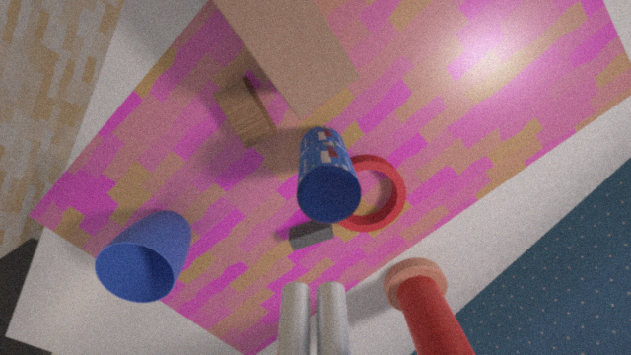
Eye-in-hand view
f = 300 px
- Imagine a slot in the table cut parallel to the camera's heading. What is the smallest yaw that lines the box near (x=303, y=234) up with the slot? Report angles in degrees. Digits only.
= 73
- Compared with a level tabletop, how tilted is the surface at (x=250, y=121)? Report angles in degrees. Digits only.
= 0
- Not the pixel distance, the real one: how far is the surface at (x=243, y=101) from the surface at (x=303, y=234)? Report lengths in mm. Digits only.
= 177
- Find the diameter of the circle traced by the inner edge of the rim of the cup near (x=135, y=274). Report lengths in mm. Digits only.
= 81
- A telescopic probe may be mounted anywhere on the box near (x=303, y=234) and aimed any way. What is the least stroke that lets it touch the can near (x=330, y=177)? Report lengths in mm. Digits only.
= 68
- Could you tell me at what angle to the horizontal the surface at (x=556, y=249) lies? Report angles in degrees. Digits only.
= 90
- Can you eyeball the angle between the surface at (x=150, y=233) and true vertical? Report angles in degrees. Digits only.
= 2
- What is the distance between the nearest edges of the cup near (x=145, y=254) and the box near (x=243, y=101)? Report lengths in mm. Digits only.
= 131
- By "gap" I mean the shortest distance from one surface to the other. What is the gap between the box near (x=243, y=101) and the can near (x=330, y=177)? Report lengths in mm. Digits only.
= 31
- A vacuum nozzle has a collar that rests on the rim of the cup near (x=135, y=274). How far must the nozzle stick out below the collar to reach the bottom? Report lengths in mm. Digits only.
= 83
